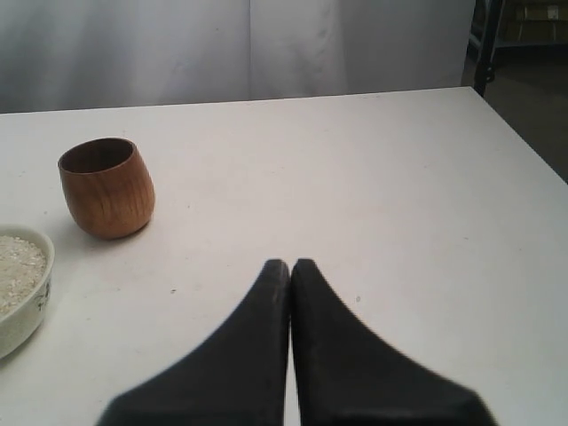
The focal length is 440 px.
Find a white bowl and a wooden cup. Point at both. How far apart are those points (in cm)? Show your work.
White bowl: at (22, 319), depth ~ 29.7 cm
Wooden cup: at (105, 177), depth ~ 38.1 cm
Gap in the image plane ~ 10.1 cm
Depth gap = 38.1 - 29.7 = 8.4 cm
Distance = sqrt(gap in the image plane**2 + depth gap**2) = sqrt(10.1**2 + 8.4**2) = 13.1 cm
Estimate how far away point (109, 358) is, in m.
0.314
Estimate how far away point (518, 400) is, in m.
0.280
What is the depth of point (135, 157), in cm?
40.6
